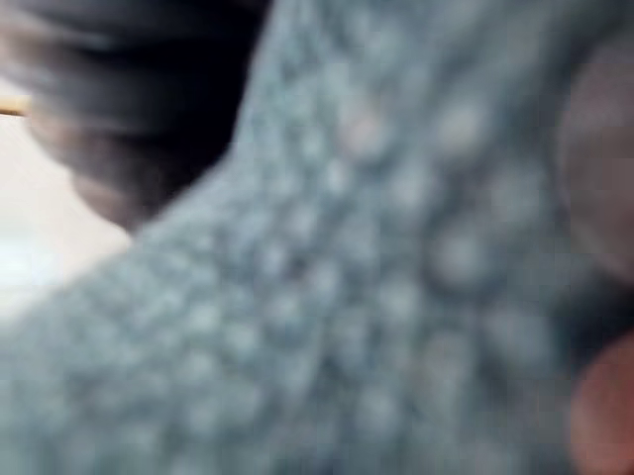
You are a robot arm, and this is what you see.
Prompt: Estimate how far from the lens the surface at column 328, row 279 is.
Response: Roughly 65 mm

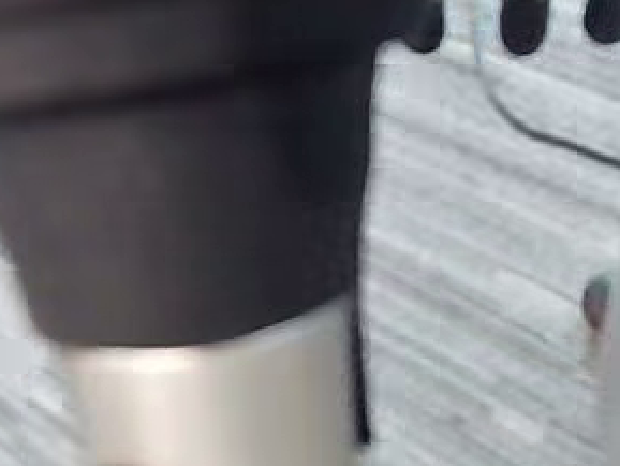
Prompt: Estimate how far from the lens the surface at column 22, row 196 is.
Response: Roughly 50 mm

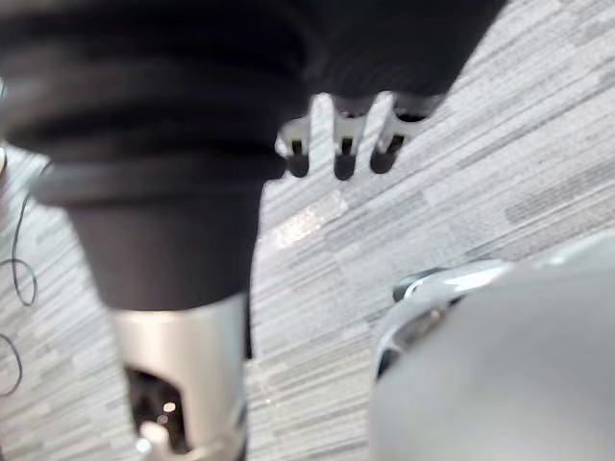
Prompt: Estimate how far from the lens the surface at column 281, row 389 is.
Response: Roughly 645 mm

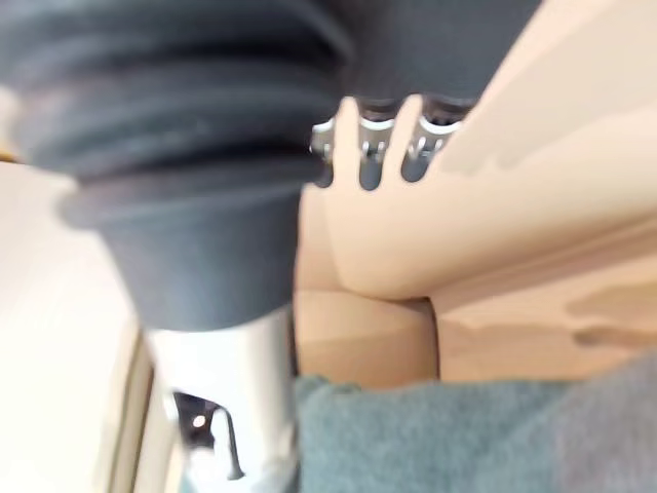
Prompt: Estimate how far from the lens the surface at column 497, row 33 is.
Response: Roughly 68 mm

